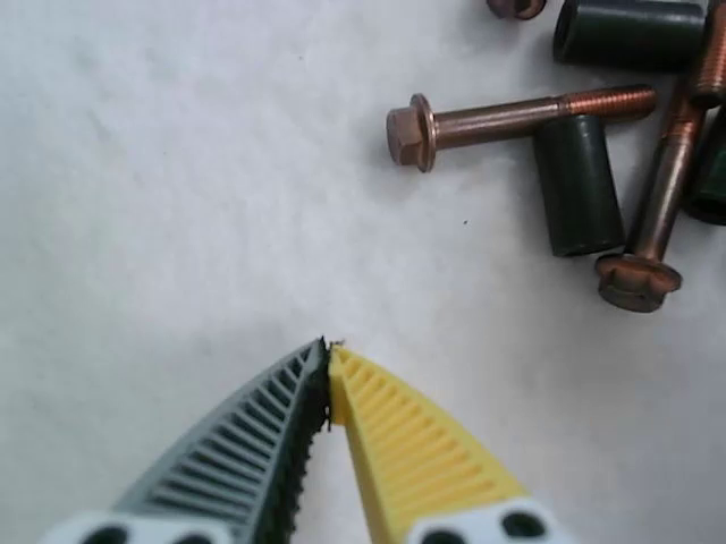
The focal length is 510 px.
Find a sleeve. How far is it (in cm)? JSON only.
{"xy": [579, 183], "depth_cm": 14.8}
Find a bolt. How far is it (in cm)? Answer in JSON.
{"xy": [516, 113], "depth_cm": 15.5}
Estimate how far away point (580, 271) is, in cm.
15.4
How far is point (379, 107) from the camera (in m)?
0.166
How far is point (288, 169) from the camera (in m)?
0.164
